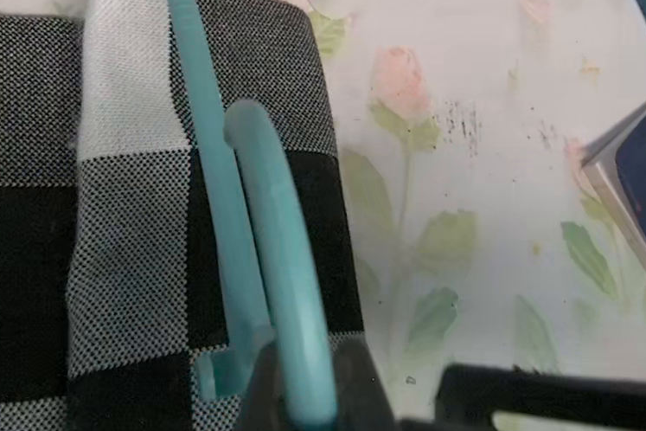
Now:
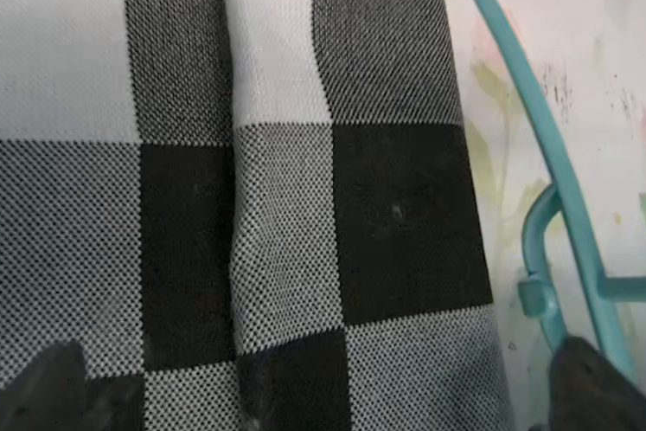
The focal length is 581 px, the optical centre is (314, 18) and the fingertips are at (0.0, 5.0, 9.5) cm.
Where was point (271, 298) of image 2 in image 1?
[105, 321]
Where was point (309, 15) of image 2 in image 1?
[165, 55]
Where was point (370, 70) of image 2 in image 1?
[230, 104]
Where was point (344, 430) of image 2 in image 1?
out of view
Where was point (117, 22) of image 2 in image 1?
out of view
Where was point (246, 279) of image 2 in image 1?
[78, 306]
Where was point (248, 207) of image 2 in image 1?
[84, 236]
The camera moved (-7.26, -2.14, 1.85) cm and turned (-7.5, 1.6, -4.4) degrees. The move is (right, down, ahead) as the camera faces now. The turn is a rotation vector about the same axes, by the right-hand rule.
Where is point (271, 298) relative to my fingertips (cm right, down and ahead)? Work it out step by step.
Same point in image 1: (105, 321)
Lens distortion: small
Corrected for the turn = (105, 321) rotated by (7.5, -1.6, 4.4) degrees = (80, 216)
Shift in x = 80 - 271 = -191 px
Pixels from centre = 80 - 314 = -234 px
Depth = (focal length * move right - pixels from centre * move ahead) / shift = (581 * (-7.26) - (-234) * 1.85) / (-191) = (-4218.06 - (-432.9)) / (-191) = -3785.16 / (-191) = 19.8 cm
Right of the camera: about -1.5 cm
Down from the camera: about 8.8 cm
Offset = (right, down, depth) - fingertips = (-1.5, 8.8, 19.8) - (0.0, 5.0, 9.5) = (-1.5, 3.8, 10.3) cm
Would the fingertips close on that exact spot? no
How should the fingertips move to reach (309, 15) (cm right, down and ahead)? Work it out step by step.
Same point in image 1: (165, 55)
Lens distortion: small
Corrected for the turn = (165, 55) rotated by (7.5, -1.6, 4.4) degrees = (148, -33)
Shift in x = 148 - 309 = -161 px
Pixels from centre = 148 - 314 = -166 px
Depth = (focal length * move right - pixels from centre * move ahead) / shift = (581 * (-7.26) - (-166) * 1.85) / (-161) = (-4218.06 - (-307.1)) / (-161) = -3910.96 / (-161) = 24.3 cm
Right of the camera = (x - centre x) * depth / focal length = (309 - 314) * 24.3 / 581 = -0.2 cm
Down from the camera = (y - centre y) * depth / focal length = (15 - 18) * 24.3 / 581 = -0.1 cm
Offset = (right, down, depth) - fingertips = (-0.2, -0.1, 24.3) - (0.0, 5.0, 9.5) = (-0.2, -5.1, 14.8) cm
Would the fingertips close on that exact spot? no
